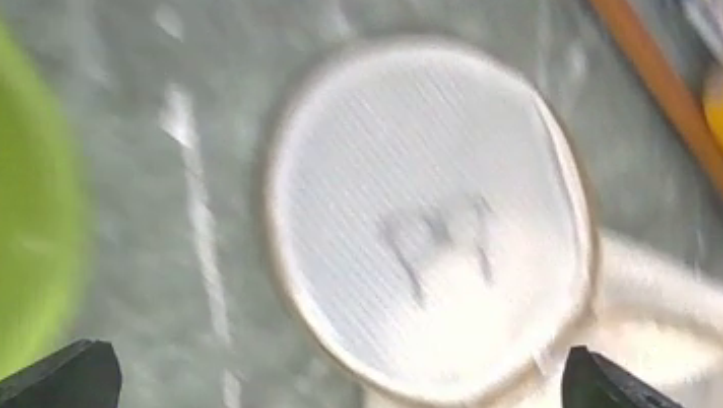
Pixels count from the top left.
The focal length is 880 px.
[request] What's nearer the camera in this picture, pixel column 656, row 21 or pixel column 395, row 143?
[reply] pixel column 395, row 143
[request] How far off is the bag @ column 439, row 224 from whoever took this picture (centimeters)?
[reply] 39.6 centimetres
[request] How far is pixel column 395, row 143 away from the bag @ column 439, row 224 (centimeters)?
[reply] 4.2 centimetres
